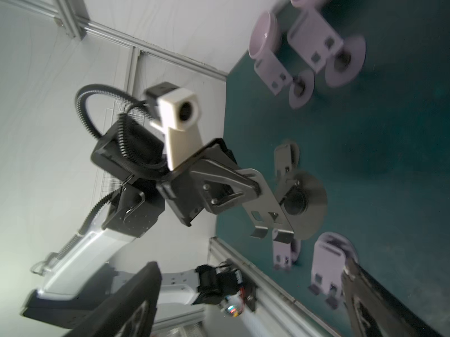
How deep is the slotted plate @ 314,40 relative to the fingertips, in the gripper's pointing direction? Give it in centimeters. 31.3
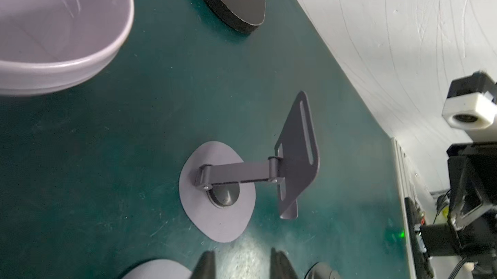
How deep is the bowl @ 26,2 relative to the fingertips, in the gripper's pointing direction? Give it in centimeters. 10.7
